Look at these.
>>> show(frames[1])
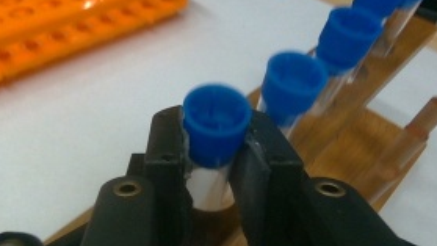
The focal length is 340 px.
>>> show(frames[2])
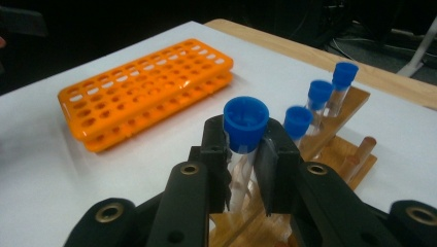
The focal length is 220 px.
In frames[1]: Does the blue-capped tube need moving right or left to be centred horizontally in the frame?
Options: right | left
left
